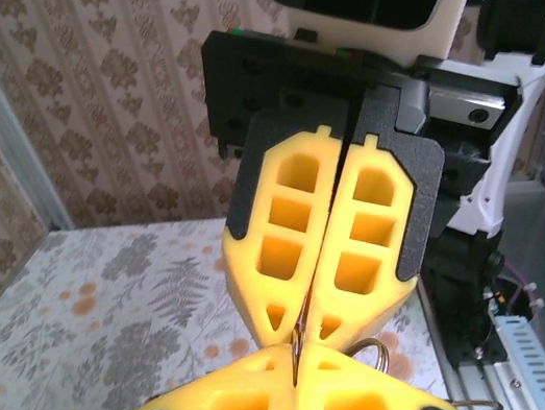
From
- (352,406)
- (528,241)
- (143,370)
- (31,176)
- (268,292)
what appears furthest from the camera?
(31,176)

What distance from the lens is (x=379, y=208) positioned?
0.107 m

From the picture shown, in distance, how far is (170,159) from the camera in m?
0.824

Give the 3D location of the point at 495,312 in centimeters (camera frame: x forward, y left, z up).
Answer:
(54.5, -30.9, -14.9)

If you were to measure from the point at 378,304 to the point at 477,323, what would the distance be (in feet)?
1.639

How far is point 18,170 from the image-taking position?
0.831 m

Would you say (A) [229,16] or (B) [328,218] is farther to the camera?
(A) [229,16]

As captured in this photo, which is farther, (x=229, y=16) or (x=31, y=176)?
(x=31, y=176)

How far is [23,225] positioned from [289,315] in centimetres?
91.0

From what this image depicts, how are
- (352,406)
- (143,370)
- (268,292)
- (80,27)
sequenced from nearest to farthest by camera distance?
(352,406) → (268,292) → (143,370) → (80,27)

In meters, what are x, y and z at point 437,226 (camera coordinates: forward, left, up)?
(0.161, -0.066, -0.009)

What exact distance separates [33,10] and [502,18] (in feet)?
2.267

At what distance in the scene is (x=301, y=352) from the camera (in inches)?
3.29

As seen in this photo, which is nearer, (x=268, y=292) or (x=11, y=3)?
(x=268, y=292)

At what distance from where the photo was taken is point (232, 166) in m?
0.824

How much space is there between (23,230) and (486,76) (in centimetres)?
93.1

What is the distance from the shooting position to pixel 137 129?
79.1 centimetres

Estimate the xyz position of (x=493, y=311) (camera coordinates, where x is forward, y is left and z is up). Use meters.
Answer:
(0.544, -0.306, -0.147)

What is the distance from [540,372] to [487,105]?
0.487 metres

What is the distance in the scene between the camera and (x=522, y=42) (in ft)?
1.277

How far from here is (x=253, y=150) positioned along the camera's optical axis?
11.3cm

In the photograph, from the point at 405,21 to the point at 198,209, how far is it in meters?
0.818

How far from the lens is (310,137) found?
11.3 centimetres
